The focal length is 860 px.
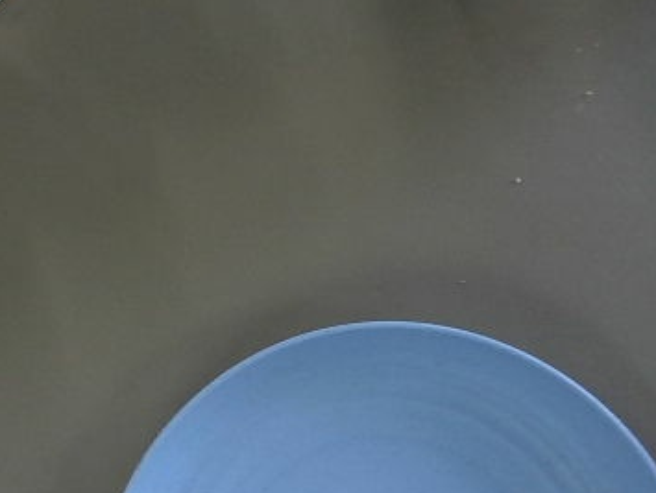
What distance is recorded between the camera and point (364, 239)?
366mm

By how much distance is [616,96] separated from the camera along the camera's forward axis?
381mm

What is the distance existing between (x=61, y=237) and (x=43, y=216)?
0.012 meters

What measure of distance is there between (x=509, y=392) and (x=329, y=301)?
79 mm

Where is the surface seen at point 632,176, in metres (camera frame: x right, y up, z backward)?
(0.126, 0.029, -0.377)

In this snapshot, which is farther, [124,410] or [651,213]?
[651,213]

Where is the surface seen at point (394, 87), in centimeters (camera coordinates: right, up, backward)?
(2.8, 6.8, -37.6)

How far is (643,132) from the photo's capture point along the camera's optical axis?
38.0 cm

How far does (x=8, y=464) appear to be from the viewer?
0.344m

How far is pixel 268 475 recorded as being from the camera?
347 mm

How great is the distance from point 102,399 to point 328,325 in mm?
99

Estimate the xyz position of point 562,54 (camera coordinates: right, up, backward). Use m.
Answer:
(0.099, 0.082, -0.382)

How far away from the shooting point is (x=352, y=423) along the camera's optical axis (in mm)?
351

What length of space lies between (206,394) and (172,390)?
3.0 centimetres

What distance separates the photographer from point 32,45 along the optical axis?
0.368 m

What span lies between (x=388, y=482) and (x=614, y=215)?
0.145 meters

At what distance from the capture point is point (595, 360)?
1.200 feet

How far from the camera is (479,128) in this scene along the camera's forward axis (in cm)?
37.6

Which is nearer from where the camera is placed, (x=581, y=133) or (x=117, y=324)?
(x=117, y=324)

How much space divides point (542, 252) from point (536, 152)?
0.042m
